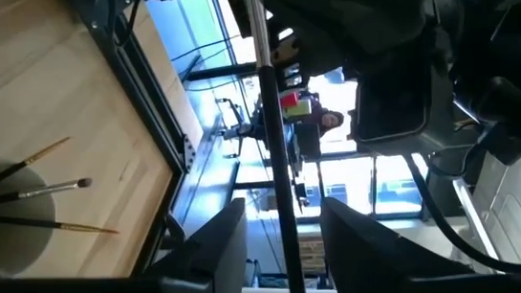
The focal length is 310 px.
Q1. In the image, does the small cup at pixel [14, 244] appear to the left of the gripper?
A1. Yes.

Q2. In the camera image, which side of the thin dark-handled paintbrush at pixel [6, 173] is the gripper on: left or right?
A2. Right.

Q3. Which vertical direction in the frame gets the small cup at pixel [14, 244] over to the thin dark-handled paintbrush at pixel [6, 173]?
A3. Up.

